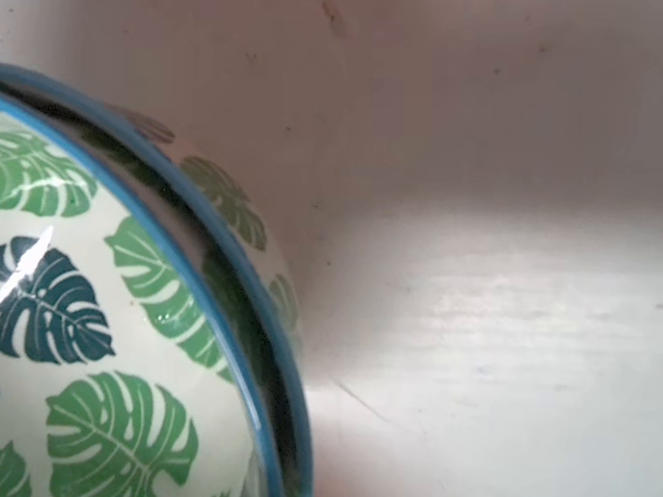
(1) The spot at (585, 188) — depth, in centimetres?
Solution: 12.8 cm
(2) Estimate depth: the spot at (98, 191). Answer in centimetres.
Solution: 14.0 cm
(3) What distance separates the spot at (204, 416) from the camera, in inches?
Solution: 6.0 in
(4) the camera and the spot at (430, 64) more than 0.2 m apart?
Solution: No
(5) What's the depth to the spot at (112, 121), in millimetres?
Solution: 89 mm
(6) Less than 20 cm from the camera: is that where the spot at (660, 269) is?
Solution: Yes
